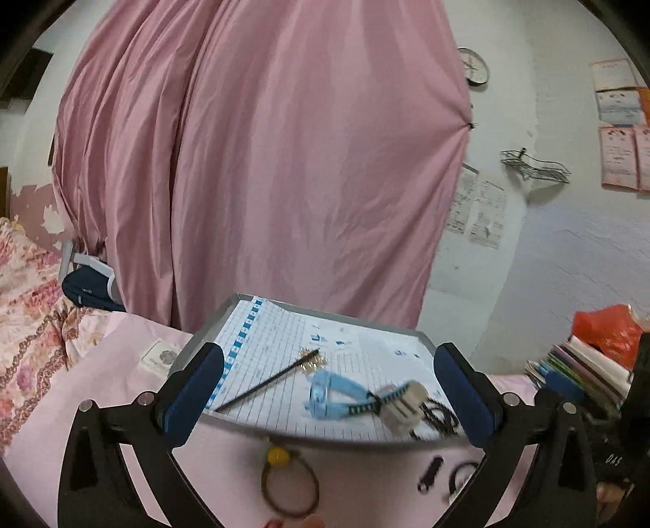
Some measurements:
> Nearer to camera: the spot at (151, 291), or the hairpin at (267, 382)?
the hairpin at (267, 382)
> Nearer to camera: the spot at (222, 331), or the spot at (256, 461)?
the spot at (256, 461)
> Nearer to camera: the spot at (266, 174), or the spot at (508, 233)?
the spot at (266, 174)
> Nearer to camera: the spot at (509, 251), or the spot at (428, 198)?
the spot at (428, 198)
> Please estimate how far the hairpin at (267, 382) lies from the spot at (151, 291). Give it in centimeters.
roughly 59.5 centimeters
